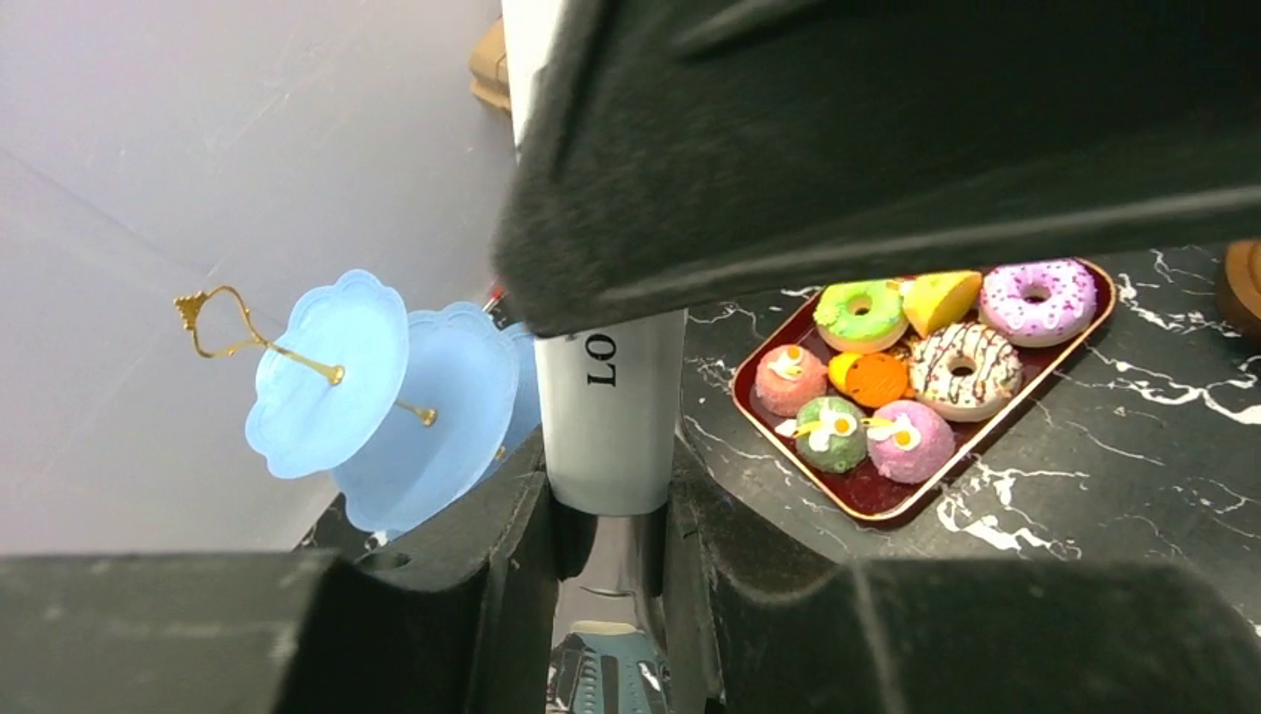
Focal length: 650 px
Determine whether the dark red tray at x=864, y=494 is down or up from the green donut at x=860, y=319 in the image.
A. up
B. down
Answer: B
Can you confirm whether the green cake is narrower than 8 cm?
A. Yes
B. No
Answer: A
